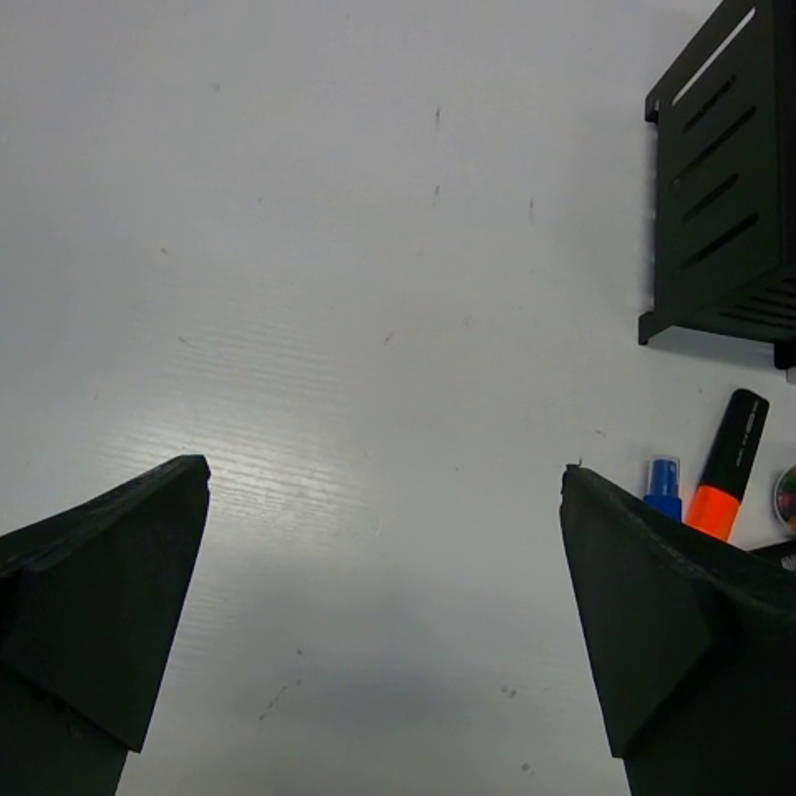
tool tip to the orange-ended highlighter at (x=725, y=476) (cm): 31.7
